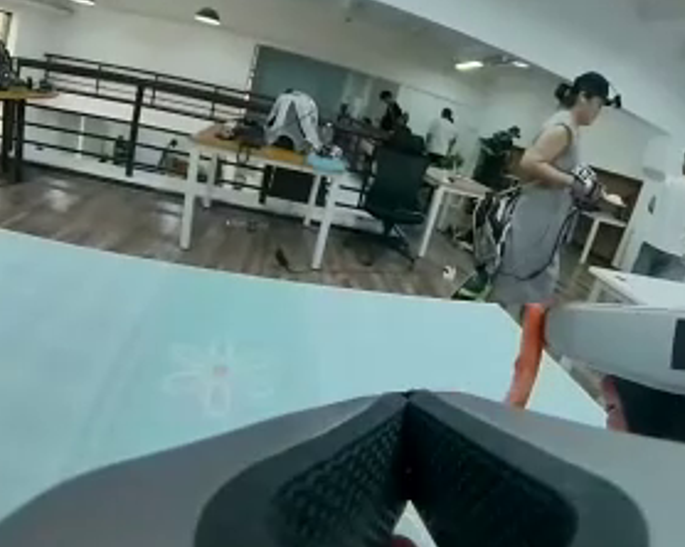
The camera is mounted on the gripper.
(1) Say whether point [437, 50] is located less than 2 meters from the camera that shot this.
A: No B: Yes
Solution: A
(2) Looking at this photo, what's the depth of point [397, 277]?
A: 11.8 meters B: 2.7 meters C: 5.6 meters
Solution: B
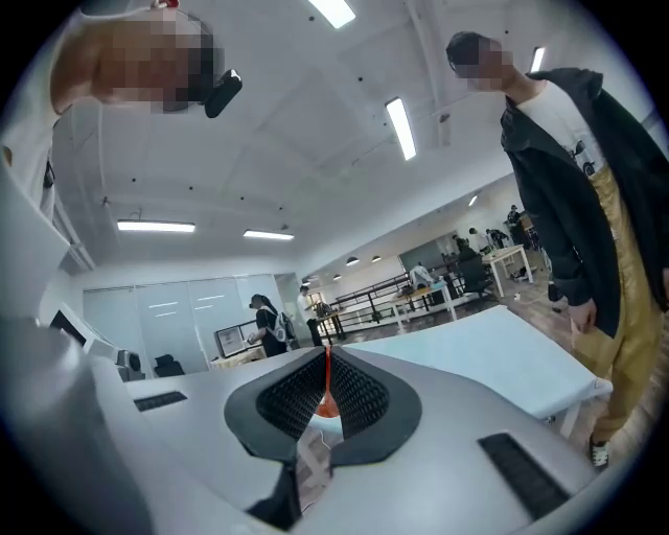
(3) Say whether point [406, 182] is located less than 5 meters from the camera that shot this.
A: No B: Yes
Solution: B
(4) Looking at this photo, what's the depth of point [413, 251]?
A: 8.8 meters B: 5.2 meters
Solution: B
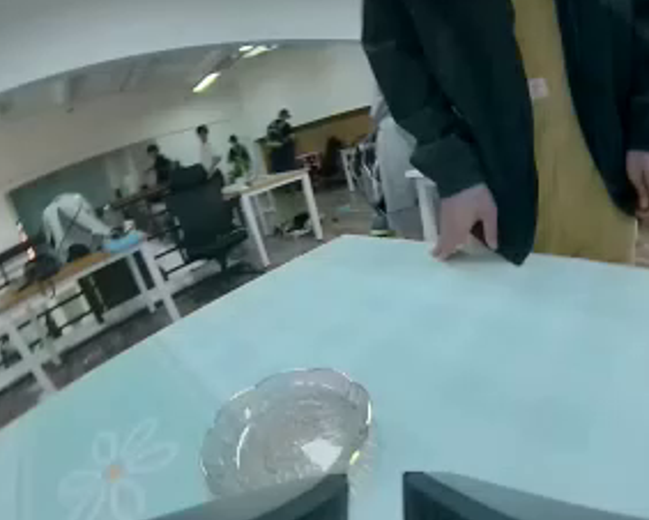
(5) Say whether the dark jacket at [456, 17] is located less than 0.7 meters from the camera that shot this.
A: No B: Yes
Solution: B
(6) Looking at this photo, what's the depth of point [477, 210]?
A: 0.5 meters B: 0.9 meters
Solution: A
